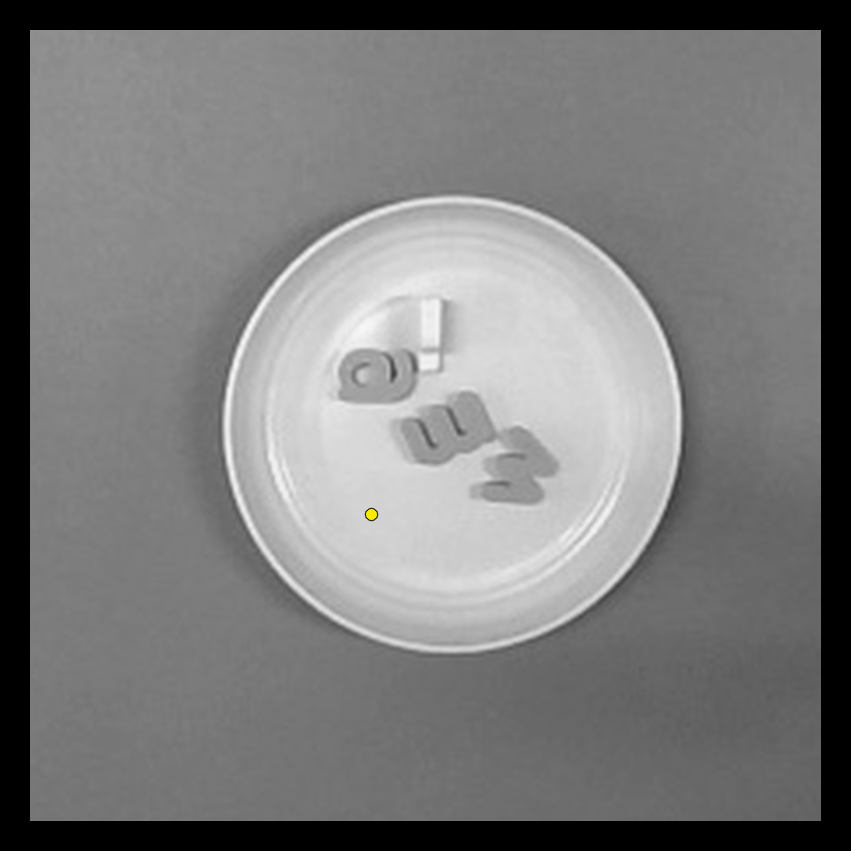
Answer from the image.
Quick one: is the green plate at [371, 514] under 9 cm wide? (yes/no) No
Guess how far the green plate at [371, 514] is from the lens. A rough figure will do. Approx. 62 cm
